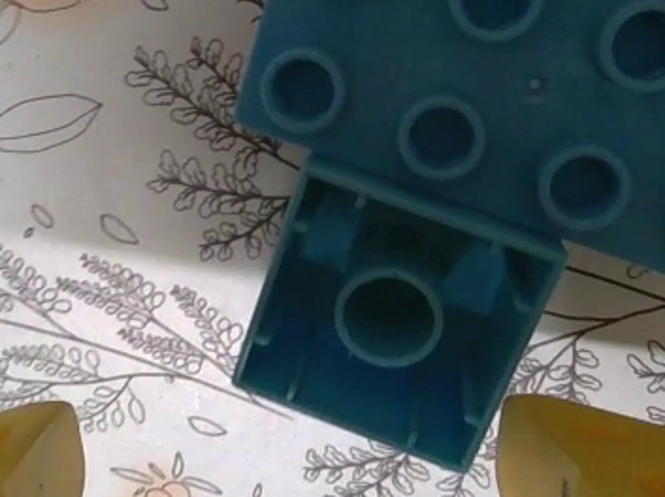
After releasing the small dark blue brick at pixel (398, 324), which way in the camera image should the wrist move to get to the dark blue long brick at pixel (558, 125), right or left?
right

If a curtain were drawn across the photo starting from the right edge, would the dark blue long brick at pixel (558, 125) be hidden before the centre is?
yes

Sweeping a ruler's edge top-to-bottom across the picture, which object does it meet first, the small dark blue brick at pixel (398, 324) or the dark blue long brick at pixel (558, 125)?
the dark blue long brick

